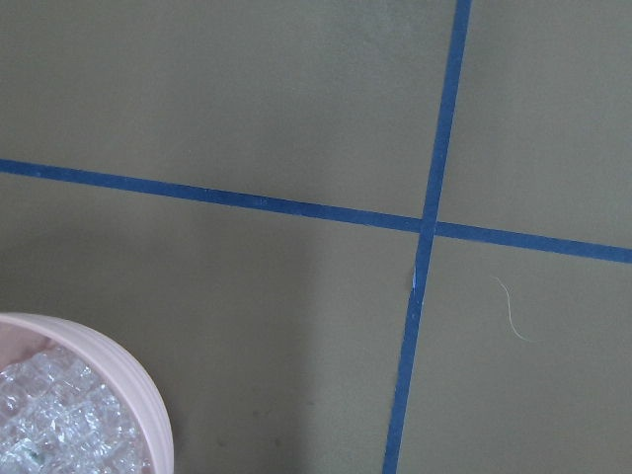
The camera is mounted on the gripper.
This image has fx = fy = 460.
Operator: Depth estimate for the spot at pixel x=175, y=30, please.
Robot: Looks like 33.2 cm.
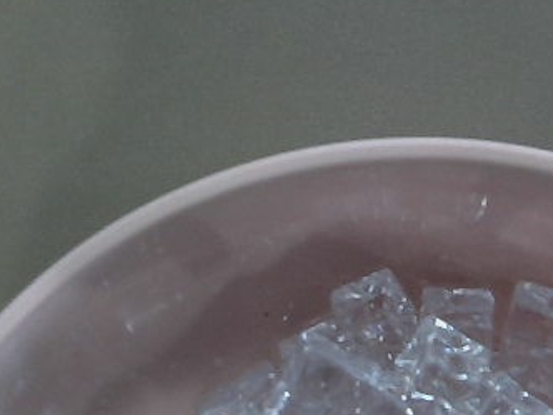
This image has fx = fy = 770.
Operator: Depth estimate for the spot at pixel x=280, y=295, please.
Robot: Looks like 20.3 cm.
